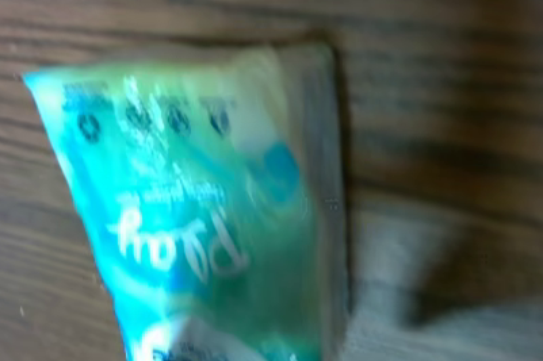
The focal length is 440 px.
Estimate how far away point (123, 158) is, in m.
0.074
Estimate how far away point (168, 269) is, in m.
0.082
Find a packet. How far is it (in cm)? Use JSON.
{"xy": [192, 129], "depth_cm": 7.0}
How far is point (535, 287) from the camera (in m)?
0.092
